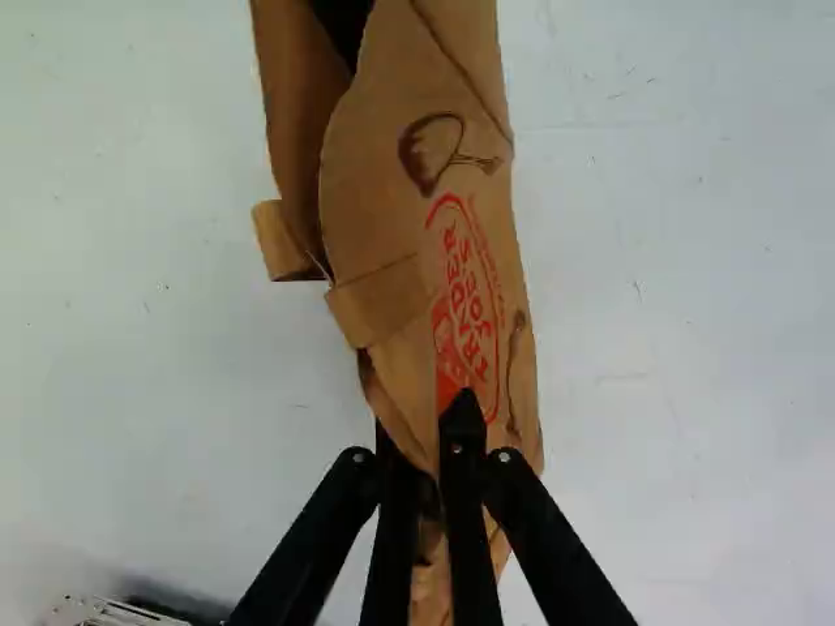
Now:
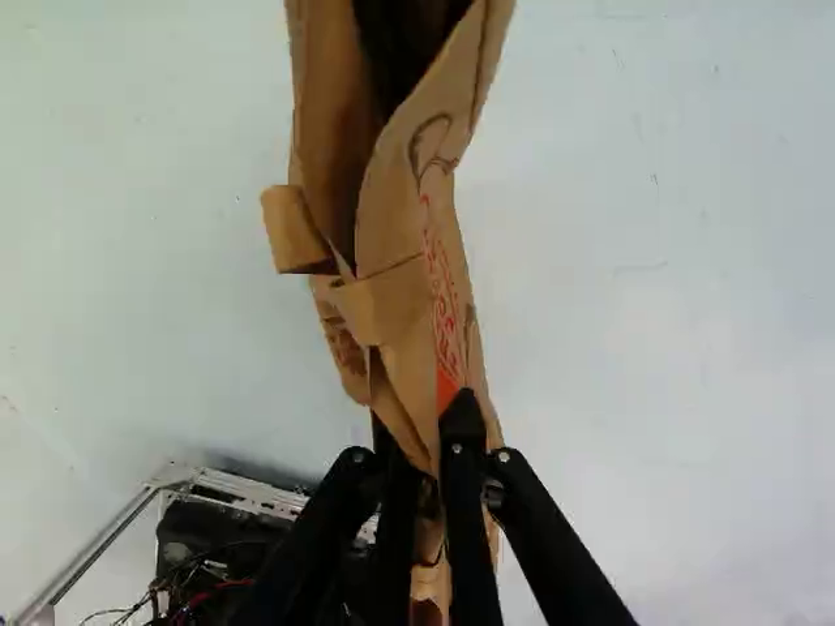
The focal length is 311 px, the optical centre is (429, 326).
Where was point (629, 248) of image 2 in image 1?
[612, 358]
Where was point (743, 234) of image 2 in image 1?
[729, 346]
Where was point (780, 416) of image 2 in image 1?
[769, 528]
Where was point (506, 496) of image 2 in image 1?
on the gripper
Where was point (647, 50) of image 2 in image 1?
[630, 160]
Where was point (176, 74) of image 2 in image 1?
[102, 152]
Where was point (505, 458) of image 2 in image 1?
on the gripper
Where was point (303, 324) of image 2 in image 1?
[237, 433]
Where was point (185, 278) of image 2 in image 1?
[96, 377]
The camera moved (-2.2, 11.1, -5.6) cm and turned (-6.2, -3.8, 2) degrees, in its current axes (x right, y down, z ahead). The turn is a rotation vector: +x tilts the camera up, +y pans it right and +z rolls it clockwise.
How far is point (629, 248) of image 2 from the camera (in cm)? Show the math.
Match in image 1: (612, 358)
Lens distortion: small
Corrected for the turn = (612, 358) rotated by (6.2, 3.8, -2) degrees = (641, 318)
Parallax in y = 318 - 248 = 70 px
Pixels from centre = 318 - 326 = -8 px
Depth = (focal length × move down - pixels from centre × move ahead) / parallax = (311 × 11.1 - (-8) × (-5.6)) / 70 = (3452.1 - 44.8) / 70 = 3407.3 / 70 = 48.7 cm
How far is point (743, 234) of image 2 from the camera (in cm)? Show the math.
Match in image 1: (729, 346)
Lens distortion: too large to triangulate
Depth ≈ 47.3 cm
